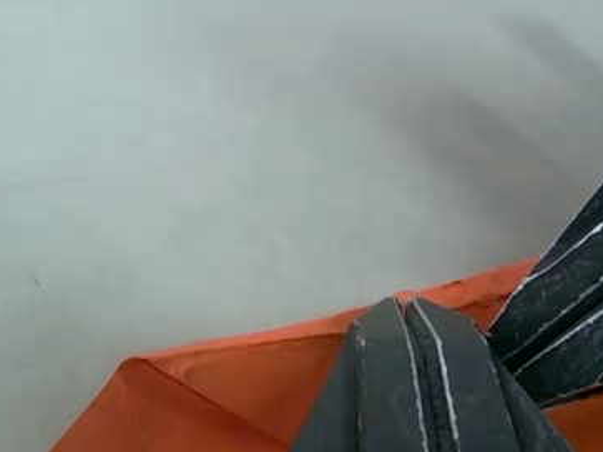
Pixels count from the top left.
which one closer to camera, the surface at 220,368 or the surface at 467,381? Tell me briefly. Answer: Looks like the surface at 467,381.
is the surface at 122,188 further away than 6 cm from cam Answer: yes
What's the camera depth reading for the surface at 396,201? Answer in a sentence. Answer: That's 13.0 cm.
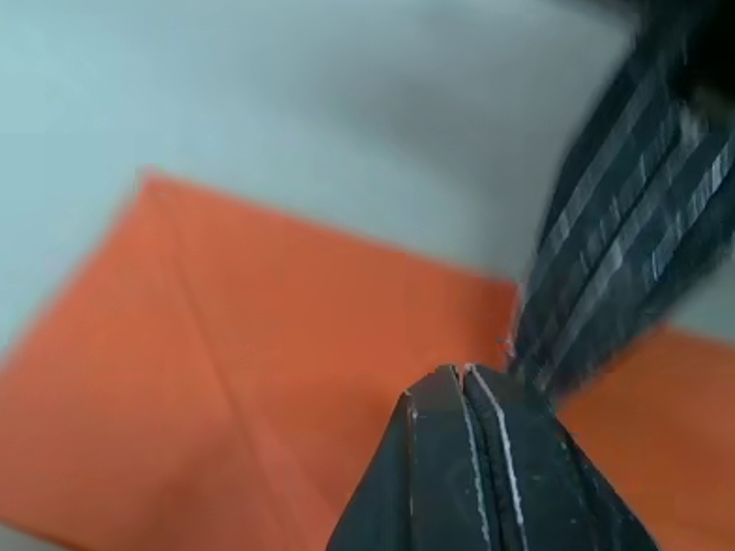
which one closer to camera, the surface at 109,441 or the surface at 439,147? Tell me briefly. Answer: Looks like the surface at 109,441.
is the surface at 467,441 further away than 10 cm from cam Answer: no
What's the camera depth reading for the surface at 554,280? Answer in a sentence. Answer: That's 12.0 cm.
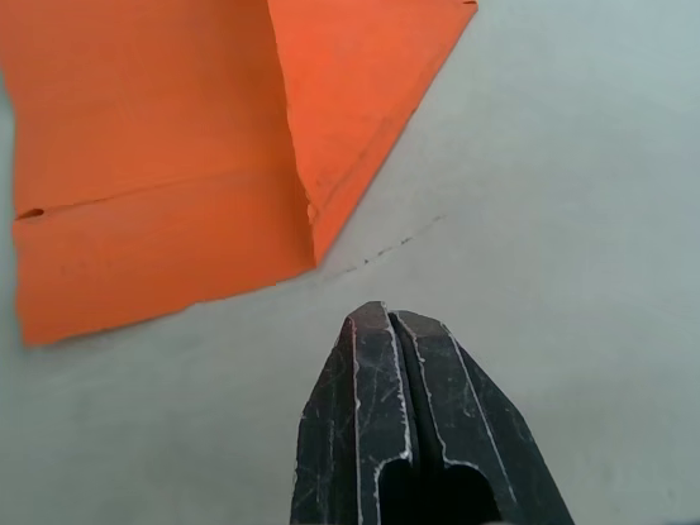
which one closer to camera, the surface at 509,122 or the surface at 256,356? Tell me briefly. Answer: Looks like the surface at 256,356.
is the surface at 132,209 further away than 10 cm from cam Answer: yes
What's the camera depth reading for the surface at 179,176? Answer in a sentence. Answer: That's 14.2 cm.
